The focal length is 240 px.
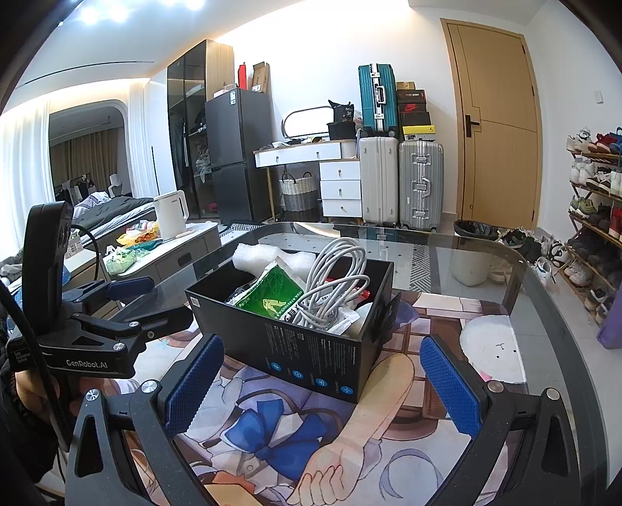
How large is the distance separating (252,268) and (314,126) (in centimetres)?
224.5

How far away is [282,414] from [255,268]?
147 mm

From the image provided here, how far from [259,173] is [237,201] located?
0.361 meters

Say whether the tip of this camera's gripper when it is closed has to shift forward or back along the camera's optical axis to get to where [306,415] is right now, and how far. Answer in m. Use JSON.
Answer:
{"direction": "forward", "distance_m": 0.033}

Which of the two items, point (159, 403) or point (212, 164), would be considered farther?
point (212, 164)

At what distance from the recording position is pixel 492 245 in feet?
1.519

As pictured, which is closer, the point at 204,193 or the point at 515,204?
the point at 515,204

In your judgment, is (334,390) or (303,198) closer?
(334,390)

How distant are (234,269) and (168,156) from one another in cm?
311.9

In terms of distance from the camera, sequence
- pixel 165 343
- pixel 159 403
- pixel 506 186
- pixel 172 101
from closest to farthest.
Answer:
pixel 159 403 → pixel 165 343 → pixel 506 186 → pixel 172 101

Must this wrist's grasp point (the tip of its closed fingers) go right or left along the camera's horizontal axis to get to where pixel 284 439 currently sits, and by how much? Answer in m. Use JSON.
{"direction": "left", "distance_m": 0.030}

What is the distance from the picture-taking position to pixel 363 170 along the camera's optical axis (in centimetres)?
172.8

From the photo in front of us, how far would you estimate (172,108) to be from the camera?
200.1cm

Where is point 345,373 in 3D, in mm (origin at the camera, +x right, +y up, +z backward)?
(15, -72, -154)

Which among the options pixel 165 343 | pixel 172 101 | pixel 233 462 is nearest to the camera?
pixel 233 462

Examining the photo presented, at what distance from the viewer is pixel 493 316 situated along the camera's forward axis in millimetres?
240

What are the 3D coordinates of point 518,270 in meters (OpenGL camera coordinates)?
(0.377, -0.003, -0.346)

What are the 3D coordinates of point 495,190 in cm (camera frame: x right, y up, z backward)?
(165.7, 75.3, -176.6)

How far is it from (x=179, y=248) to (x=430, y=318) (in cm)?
100.8

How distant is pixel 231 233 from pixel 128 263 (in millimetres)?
1458

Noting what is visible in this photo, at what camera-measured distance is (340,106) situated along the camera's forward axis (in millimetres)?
1588

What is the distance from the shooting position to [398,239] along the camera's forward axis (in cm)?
51.4

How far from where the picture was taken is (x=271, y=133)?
2.199 metres

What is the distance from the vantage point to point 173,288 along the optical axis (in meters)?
0.371

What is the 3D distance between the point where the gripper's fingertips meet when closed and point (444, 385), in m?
0.072

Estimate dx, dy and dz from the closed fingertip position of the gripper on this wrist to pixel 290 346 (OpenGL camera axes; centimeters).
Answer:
(-2.4, -1.9, -3.4)

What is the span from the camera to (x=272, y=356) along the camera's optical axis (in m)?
0.180
